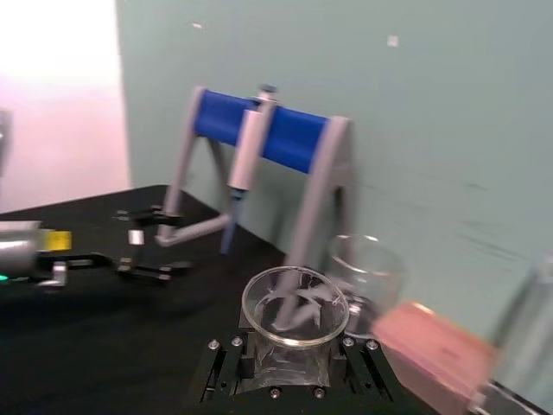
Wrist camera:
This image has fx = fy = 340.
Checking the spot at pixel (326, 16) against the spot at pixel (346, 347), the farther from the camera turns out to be the spot at pixel (326, 16).
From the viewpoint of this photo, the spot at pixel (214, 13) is 620 mm away.
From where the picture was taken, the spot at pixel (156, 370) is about 371 mm away.
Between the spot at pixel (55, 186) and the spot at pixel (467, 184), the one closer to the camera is the spot at pixel (467, 184).
